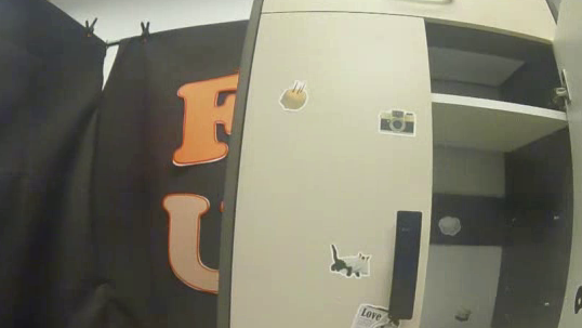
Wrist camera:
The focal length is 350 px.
(1) Give the depth of pixel (209, 95) relative to the camera. No need to be exact.
Solution: Pixel (209, 95) lies at roughly 1129 mm from the camera.
(2) Give the depth of pixel (209, 108) relative to the camera. No need to be exact.
Solution: Pixel (209, 108) lies at roughly 1116 mm from the camera.
(3) Give the depth of pixel (488, 143) relative to the camera. No need to be exact.
Solution: Pixel (488, 143) lies at roughly 648 mm from the camera.
(4) Give the depth of pixel (94, 144) relative to the camera. No need to be exact.
Solution: Pixel (94, 144) lies at roughly 1151 mm from the camera.
